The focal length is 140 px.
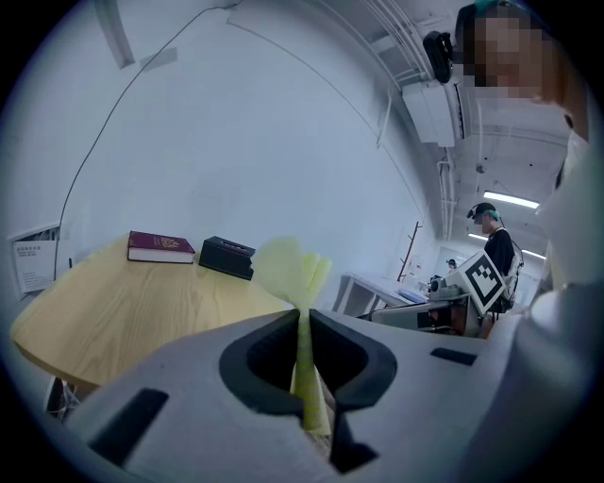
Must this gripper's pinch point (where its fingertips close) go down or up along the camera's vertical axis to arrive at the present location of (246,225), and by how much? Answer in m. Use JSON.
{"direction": "up", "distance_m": 0.133}

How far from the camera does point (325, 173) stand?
91.5cm

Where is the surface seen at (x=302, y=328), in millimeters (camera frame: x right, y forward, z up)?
(1, 89, -61)

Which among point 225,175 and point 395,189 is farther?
point 395,189

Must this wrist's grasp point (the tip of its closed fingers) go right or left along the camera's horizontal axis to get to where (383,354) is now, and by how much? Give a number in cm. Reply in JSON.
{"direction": "right", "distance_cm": 2.7}

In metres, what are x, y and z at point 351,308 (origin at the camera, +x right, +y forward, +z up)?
(0.577, 1.495, -0.774)

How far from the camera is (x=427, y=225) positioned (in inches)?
101.96

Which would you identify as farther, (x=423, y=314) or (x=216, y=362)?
(x=423, y=314)

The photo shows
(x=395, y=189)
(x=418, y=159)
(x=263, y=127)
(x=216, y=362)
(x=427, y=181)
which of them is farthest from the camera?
(x=427, y=181)

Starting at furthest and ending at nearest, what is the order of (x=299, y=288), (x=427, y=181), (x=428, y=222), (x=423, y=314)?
(x=428, y=222)
(x=427, y=181)
(x=423, y=314)
(x=299, y=288)

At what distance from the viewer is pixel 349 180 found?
1046 millimetres

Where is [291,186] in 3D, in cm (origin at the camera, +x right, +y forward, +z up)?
(-6.0, 81.6, 32.5)

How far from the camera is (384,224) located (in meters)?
1.466

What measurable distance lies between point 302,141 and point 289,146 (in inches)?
4.03

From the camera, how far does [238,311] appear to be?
0.318 m

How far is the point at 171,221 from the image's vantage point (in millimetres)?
528

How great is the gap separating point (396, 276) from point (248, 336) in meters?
2.646

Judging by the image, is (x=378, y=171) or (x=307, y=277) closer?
(x=307, y=277)

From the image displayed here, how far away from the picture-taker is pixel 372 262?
1.493 metres

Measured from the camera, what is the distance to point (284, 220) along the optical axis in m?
0.845

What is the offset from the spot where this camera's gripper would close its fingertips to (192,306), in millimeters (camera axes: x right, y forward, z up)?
(-256, 151, -96)

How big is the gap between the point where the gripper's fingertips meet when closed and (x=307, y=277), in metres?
0.023

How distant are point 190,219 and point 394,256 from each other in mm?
2268

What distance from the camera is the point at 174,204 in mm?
522

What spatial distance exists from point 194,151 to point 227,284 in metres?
0.632

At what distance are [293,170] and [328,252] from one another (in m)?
0.649

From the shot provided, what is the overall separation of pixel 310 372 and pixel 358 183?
1261 millimetres
